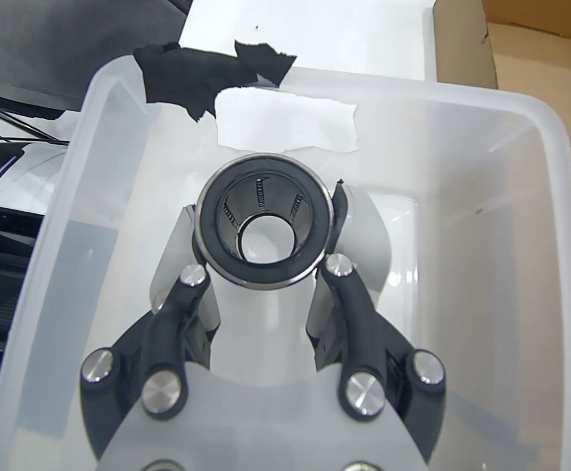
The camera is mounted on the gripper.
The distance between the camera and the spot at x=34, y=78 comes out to 31 cm.
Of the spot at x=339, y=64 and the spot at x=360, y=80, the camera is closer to the spot at x=360, y=80.
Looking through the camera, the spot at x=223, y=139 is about 15 cm away.
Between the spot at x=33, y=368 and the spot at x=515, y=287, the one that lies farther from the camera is the spot at x=515, y=287.
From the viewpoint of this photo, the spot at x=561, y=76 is 22 cm away.
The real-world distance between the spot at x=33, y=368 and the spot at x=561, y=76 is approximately 41 cm.
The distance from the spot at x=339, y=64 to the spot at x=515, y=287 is 21 cm.
